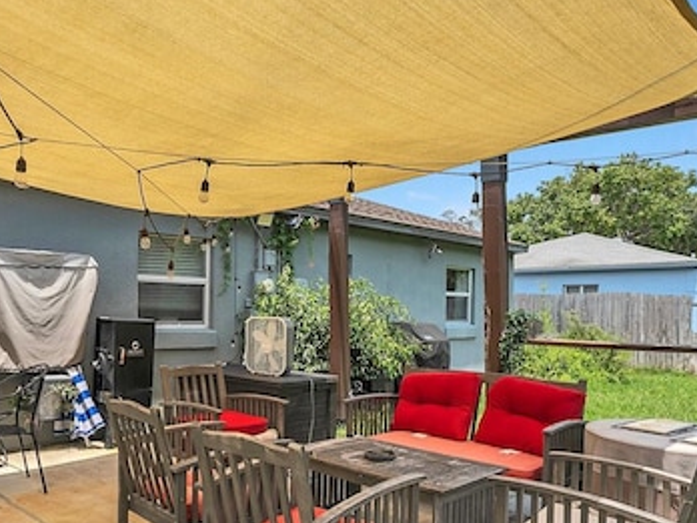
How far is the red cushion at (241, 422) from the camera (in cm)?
505.3
